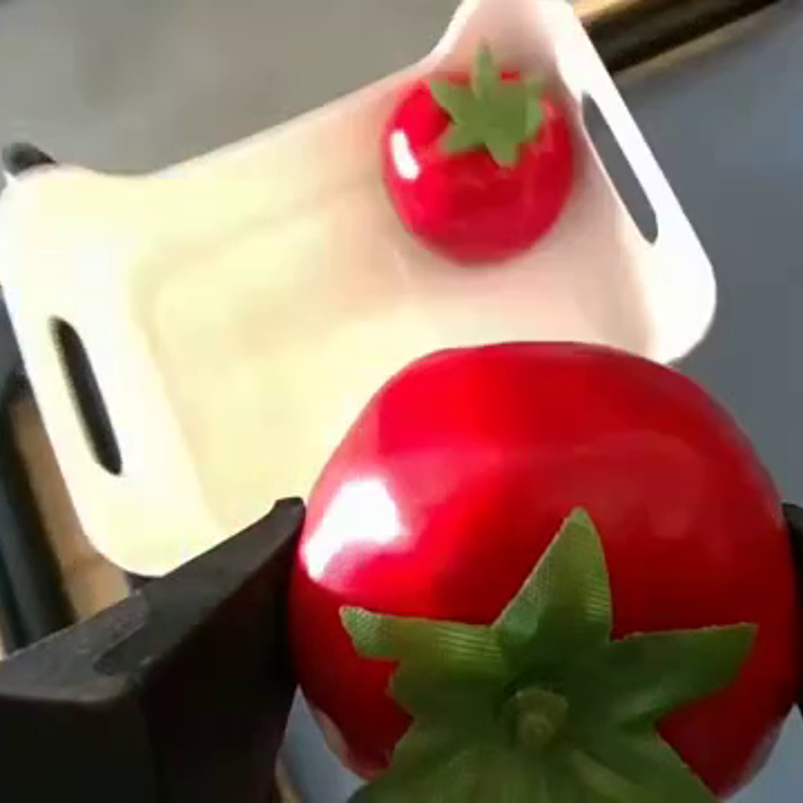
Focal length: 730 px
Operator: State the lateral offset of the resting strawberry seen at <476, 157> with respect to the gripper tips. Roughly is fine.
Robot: 1 centimeter to the left.
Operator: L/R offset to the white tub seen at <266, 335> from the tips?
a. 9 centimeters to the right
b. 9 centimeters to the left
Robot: b.
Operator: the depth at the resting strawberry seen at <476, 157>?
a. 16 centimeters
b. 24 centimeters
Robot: b.
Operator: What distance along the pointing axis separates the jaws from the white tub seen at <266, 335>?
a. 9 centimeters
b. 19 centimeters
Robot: b.
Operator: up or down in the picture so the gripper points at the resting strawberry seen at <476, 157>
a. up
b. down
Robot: a.
